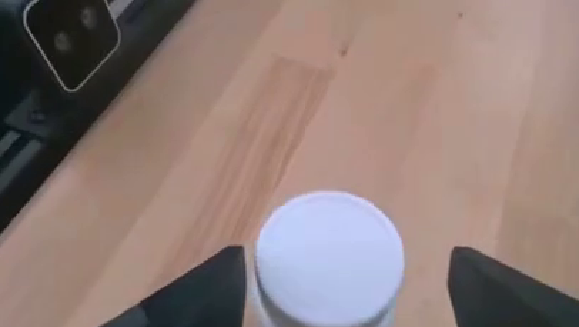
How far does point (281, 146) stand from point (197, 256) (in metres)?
0.062

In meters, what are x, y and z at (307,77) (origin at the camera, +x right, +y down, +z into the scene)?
(0.009, -0.042, 0.234)

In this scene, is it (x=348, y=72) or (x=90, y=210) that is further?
(x=348, y=72)

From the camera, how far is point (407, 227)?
18.5 centimetres

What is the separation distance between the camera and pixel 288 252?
105 mm

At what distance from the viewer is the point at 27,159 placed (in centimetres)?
20.2

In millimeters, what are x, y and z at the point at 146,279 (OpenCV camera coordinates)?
(-54, 44, 173)

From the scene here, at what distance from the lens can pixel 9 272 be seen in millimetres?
175

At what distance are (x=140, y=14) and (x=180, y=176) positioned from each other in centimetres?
9.5

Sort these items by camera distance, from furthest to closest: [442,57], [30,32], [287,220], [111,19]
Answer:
[442,57], [111,19], [30,32], [287,220]

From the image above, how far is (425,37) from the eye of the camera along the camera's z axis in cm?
25.1

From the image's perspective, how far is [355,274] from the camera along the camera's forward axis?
0.335ft

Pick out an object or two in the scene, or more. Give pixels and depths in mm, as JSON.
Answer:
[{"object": "bottle", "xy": [328, 286], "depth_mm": 100}]

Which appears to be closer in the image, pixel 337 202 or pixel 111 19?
pixel 337 202

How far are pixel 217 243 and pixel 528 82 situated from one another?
0.570 ft

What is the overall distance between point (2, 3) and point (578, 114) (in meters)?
0.253

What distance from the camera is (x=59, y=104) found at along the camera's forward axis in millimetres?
207

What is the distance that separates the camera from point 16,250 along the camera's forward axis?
18.1cm
